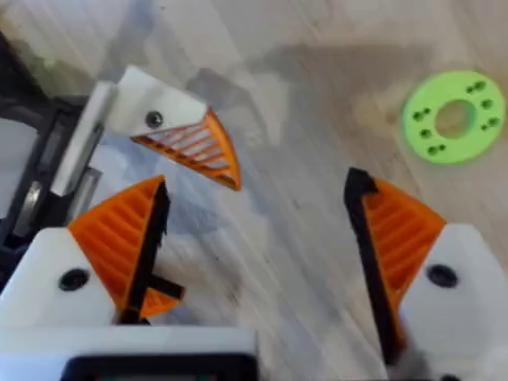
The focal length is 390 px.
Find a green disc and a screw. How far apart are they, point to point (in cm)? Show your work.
Green disc: pixel (451, 86), depth ~ 34.9 cm
Screw: pixel (75, 278), depth ~ 13.5 cm
Difference across the image ~ 27.2 cm
Depth difference = 34.9 - 13.5 = 21.4 cm
Total distance = sqrt(difference across the image**2 + depth difference**2) = sqrt(27.2**2 + 21.4**2) = 34.6 cm
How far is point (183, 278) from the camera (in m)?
0.459
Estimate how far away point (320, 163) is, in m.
0.403
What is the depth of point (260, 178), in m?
0.414
